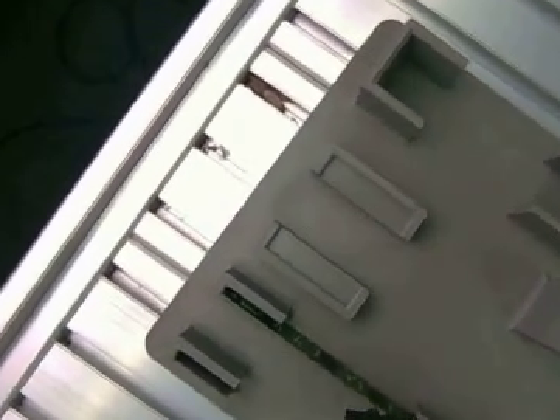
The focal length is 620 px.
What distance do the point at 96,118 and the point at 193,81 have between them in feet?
2.93

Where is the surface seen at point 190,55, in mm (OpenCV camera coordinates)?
(-45, -79, 317)

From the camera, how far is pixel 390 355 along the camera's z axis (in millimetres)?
299

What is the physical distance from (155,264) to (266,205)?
0.06 meters

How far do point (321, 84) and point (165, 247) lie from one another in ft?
0.38

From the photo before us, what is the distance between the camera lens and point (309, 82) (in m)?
0.31

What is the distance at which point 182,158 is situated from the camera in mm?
321

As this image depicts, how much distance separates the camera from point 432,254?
0.980 ft

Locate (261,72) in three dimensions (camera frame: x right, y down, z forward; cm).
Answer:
(-0.9, -7.1, 31.7)

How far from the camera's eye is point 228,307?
30.5 centimetres

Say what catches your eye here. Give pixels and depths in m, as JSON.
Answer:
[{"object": "ram", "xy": [315, 351], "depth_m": 0.301}, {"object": "plate", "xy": [500, 271], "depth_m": 0.296}]

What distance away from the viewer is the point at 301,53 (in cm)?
31.4

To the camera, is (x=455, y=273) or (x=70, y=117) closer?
(x=455, y=273)

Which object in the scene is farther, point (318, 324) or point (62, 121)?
point (62, 121)

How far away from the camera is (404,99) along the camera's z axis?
11.92 inches

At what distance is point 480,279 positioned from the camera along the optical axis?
11.69 inches

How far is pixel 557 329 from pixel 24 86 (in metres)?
1.13

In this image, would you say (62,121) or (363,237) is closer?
(363,237)
